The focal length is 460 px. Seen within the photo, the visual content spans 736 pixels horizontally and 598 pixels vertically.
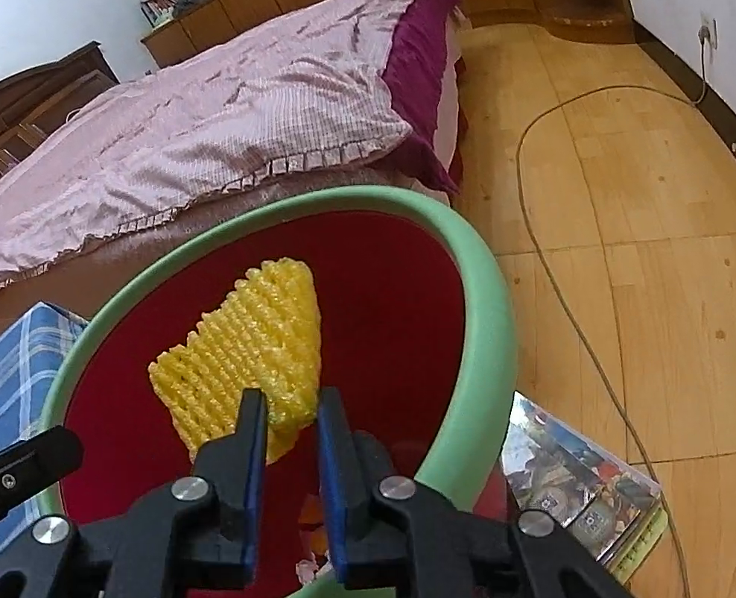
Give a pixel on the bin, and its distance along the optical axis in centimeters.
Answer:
[496, 305], 14.8 centimeters

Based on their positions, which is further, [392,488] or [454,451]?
[454,451]

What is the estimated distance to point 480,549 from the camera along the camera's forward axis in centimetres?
6.8

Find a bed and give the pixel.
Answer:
[209,118]

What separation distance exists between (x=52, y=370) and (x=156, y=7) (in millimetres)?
3645

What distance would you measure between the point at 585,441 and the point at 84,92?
3.041 meters

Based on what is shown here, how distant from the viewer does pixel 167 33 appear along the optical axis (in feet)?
8.966

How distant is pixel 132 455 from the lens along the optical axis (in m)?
0.246

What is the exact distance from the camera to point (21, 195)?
4.708 ft

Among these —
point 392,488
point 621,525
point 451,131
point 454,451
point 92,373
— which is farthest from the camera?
point 451,131

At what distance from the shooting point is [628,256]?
876 mm

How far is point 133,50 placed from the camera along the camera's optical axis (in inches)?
107.02

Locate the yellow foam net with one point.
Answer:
(254, 357)

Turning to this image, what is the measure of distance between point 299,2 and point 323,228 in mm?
2859

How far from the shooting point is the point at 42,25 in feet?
6.478

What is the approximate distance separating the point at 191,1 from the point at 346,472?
135.90 inches

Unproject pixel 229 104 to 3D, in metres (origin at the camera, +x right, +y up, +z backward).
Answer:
(-0.270, 0.395, -0.837)

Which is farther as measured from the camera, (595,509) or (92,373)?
(595,509)

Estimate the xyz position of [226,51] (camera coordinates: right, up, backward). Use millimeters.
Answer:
(-565, 1063, -1681)

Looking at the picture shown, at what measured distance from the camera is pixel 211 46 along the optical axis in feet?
9.023
